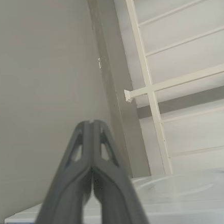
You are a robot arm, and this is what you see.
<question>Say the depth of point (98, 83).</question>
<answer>approx. 1248 millimetres</answer>
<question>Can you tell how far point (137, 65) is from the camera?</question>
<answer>approx. 1303 millimetres</answer>
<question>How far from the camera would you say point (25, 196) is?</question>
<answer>approx. 747 millimetres</answer>
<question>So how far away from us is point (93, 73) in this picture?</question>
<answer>approx. 1238 millimetres</answer>
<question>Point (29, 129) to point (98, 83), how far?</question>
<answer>approx. 516 millimetres</answer>
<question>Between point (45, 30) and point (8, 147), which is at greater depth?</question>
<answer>point (45, 30)</answer>
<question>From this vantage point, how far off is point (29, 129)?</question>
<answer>approx. 816 millimetres</answer>
